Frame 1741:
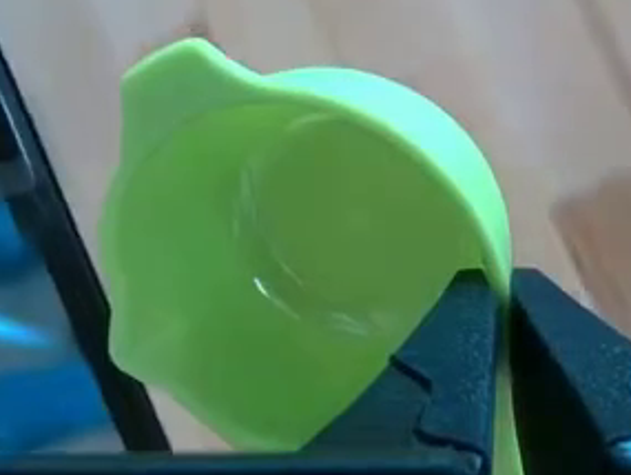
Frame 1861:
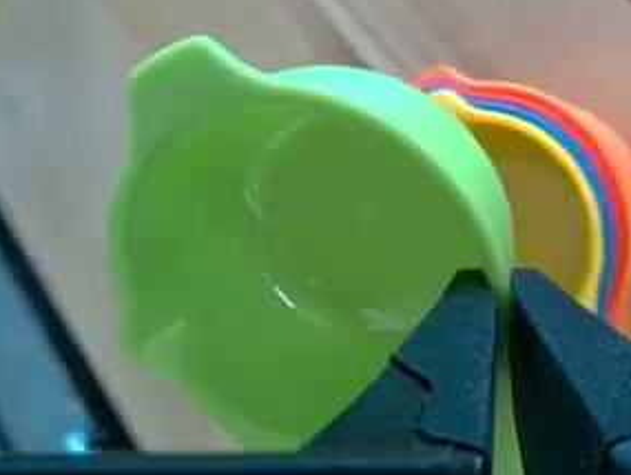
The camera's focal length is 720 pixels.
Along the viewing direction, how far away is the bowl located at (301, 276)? 6 inches
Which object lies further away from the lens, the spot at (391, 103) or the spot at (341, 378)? the spot at (341, 378)
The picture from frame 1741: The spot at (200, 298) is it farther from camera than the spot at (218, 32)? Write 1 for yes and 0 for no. 0
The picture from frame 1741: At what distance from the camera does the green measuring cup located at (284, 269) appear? 6 inches
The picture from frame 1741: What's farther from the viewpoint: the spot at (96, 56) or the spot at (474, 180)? the spot at (96, 56)
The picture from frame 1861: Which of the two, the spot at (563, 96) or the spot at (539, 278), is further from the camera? the spot at (563, 96)
